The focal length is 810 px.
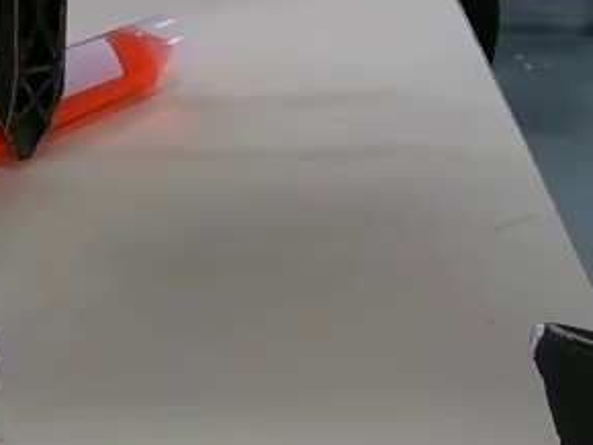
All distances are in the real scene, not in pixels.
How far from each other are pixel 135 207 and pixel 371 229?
8.1 cm

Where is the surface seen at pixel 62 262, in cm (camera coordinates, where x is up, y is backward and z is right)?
(-1.3, -26.0, -7.7)

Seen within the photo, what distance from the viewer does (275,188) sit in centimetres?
28.7

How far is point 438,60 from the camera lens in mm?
351

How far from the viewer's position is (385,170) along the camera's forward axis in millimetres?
295

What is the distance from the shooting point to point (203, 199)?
282 mm

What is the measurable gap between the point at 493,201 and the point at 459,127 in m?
0.043

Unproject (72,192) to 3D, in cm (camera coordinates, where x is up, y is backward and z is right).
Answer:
(1.1, -28.7, -8.1)

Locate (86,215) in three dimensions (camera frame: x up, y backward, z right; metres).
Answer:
(0.003, -0.277, -0.073)

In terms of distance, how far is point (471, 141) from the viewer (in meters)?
0.307

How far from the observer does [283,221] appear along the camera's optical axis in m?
0.273

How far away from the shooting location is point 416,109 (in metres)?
0.324

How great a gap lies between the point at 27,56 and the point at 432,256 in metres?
0.147

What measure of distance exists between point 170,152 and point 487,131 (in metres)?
0.117

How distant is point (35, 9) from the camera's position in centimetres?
25.6

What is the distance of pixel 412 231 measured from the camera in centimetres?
27.0

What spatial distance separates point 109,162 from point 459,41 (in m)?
0.160

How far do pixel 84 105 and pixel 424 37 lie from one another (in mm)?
152
